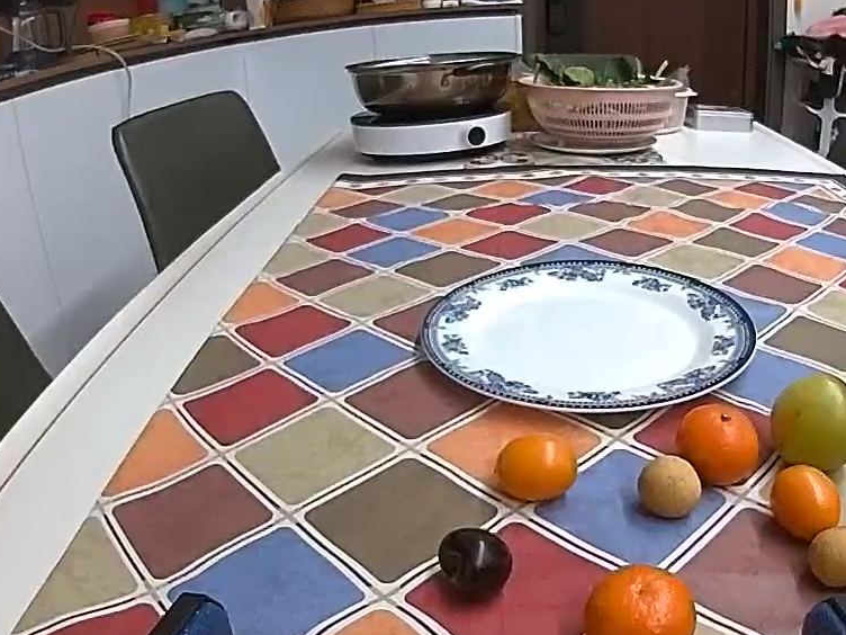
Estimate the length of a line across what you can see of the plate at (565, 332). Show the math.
Physical span ≈ 21.9 cm
Edges: (420, 334), (755, 334)
Span in the image = 755 - 420 = 335 px
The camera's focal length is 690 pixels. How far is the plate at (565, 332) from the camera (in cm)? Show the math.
Depth = focal length · physical span / span in the image = 690 · 21.9 / 335 = 45.1 cm
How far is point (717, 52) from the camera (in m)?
2.342
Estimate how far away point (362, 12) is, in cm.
192.8
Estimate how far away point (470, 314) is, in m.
0.481
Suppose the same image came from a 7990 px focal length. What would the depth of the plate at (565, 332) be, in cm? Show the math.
Depth = focal length · physical span / span in the image = 7990 · 21.9 / 335 = 522.3 cm
